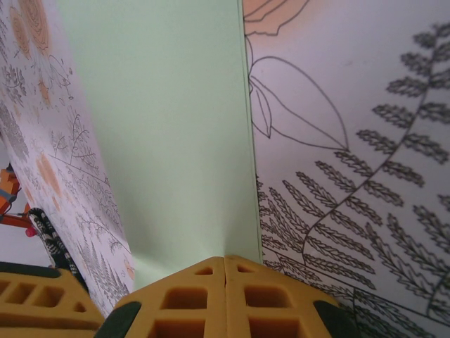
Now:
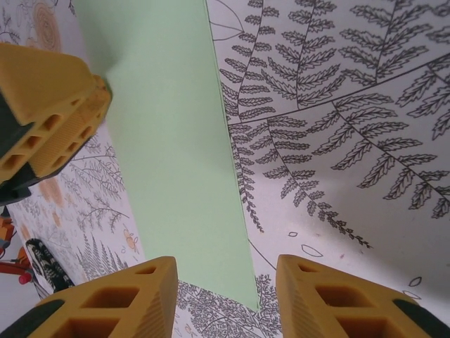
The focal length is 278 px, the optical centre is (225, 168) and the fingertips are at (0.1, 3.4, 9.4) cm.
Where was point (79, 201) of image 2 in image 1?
[77, 205]
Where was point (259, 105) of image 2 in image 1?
[346, 264]
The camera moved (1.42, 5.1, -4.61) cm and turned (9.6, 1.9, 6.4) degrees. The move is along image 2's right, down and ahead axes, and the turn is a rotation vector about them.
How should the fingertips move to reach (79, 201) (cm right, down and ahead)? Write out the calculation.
Match in image 1: (77, 205)
Lens distortion: small
Corrected for the turn = (77, 205) rotated by (-9.6, -1.9, -6.4) degrees = (66, 273)
Shift in y = 273 - 201 = 72 px
Pixels from centre = 273 - 168 = 105 px
Depth = (focal length × move down - pixels from centre × move ahead) / shift = (278 × 5.1 - 105 × (-4.61)) / 72 = (1417.8 - (-484.05)) / 72 = 1901.85 / 72 = 26.4 cm
Right of the camera ≈ -14.0 cm
Down from the camera ≈ 3.2 cm
Offset = (right, down, depth) - fingertips = (-14.0, 3.2, 26.4) - (0.1, 3.4, 9.4) = (-14.1, -0.2, 17.0) cm
Would the fingertips close on that exact spot? no
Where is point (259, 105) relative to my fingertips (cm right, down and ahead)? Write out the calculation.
Match in image 1: (346, 264)
Lens distortion: small
Corrected for the turn = (346, 264) rotated by (-9.6, -1.9, -6.4) degrees = (356, 303)
Shift in y = 303 - 105 = 198 px
Pixels from centre = 303 - 168 = 135 px
Depth = (focal length × move down - pixels from centre × move ahead) / shift = (278 × 5.1 - 135 × (-4.61)) / 198 = (1417.8 - (-622.35)) / 198 = 2040.15 / 198 = 10.3 cm
Right of the camera = (x - centre x) × depth / focal length = (259 - 225) × 10.3 / 278 = 1.3 cm
Down from the camera = (y - centre y) × depth / focal length = (105 - 168) × 10.3 / 278 = -2.3 cm
Offset = (right, down, depth) - fingertips = (1.3, -2.3, 10.3) - (0.1, 3.4, 9.4) = (1.2, -5.7, 0.9) cm
Would the fingertips close on that exact spot? no
